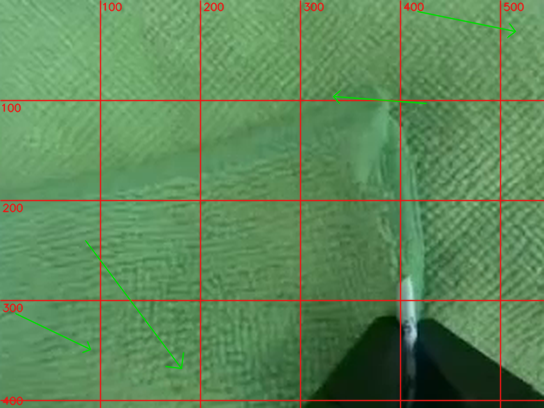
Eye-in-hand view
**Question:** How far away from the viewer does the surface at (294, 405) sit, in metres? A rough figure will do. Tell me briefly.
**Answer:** 0.11m from the camera.

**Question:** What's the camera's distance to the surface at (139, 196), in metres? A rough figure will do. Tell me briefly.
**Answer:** 0.12m from the camera.

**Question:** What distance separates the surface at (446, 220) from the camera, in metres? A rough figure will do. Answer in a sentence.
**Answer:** The depth is 0.11m.

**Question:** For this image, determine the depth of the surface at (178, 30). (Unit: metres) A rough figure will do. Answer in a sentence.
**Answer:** The depth is 0.13m.

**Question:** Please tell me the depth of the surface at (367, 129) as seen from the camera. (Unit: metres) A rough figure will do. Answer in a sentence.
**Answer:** The camera is 0.11m from the surface at (367, 129).

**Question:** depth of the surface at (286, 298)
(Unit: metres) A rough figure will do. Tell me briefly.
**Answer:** About 0.11m from the camera.

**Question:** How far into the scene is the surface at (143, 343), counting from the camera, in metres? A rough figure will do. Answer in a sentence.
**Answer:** I'd say 0.12m.

